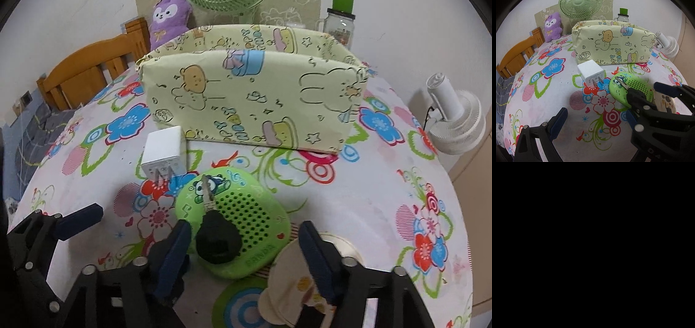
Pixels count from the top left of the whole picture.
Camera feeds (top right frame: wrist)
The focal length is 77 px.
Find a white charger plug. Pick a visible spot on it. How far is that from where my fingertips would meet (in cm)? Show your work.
Where the fingertips would meet: pixel (596, 106), depth ≈ 13.1 cm
White charger plug: pixel (591, 73), depth ≈ 13.2 cm
Ahead = object depth − fingertip depth = 13.2 − 13.1 = 0.1 cm
Right of the fingertips ≈ -0.8 cm
Down from the fingertips ≈ -5.8 cm
Distance = √(ahead² + right² + down²) = √(0.1² + (-0.8)² + (-5.8)²) = 5.9 cm
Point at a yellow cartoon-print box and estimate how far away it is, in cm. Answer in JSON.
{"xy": [614, 45], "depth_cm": 13.4}
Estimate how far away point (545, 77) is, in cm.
17.2
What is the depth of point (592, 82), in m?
0.142
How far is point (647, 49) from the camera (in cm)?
14.4
